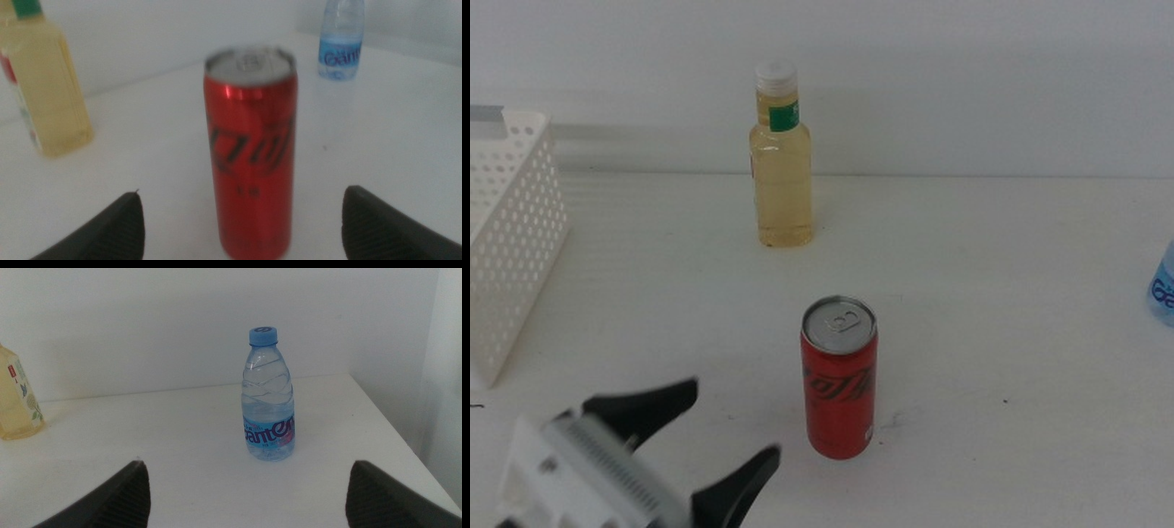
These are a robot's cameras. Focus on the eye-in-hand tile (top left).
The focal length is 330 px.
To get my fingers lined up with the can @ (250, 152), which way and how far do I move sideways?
8 millimeters to the right
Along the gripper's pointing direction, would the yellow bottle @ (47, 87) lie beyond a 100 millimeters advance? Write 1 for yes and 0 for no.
1
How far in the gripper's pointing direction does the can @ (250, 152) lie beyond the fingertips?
70 millimeters
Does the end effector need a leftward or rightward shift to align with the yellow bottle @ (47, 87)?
Left
